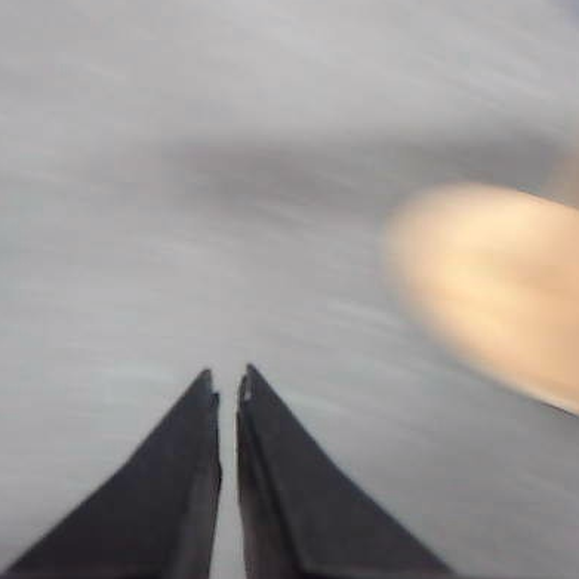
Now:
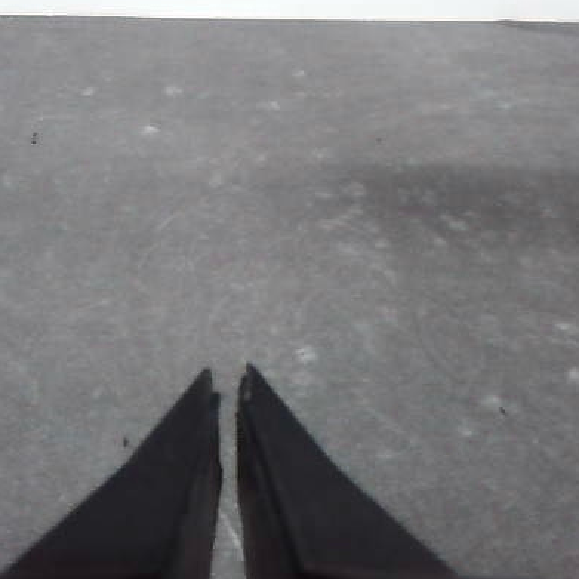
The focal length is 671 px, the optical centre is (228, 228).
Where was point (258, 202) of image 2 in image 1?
[109, 202]
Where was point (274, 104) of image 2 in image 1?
[126, 79]
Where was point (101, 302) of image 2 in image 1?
out of view
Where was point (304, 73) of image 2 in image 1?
[157, 38]
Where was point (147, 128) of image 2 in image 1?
out of view
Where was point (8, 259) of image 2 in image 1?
out of view
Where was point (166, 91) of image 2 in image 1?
[11, 66]
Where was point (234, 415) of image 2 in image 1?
on the gripper
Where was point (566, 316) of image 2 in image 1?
[386, 308]
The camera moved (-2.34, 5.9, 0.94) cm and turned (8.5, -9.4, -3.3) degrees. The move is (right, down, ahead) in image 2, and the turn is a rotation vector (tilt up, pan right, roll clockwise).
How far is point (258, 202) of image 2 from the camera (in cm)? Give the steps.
Same point in image 1: (109, 202)
Lens distortion: small
Corrected for the turn = (109, 202) rotated by (-8.5, 9.4, 3.3) degrees = (219, 298)
Parallax in y = 298 - 202 = 96 px
Pixels from centre = 298 - 228 = 70 px
Depth = (focal length · move down - pixels from centre · move ahead) / parallax = (671 · 5.9 - 70 · 0.94) / 96 = (3958.9 - 65.8) / 96 = 3893.1 / 96 = 40.6 cm
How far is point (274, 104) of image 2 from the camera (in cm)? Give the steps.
Same point in image 1: (126, 79)
Lens distortion: small
Corrected for the turn = (126, 79) rotated by (-8.5, 9.4, 3.3) degrees = (244, 180)
Parallax in y = 180 - 104 = 76 px
Pixels from centre = 180 - 228 = -48 px
Depth = (focal length · move down - pixels from centre · move ahead) / parallax = (671 · 5.9 - (-48) · 0.94) / 76 = (3958.9 - (-45.12)) / 76 = 4004.02 / 76 = 52.7 cm
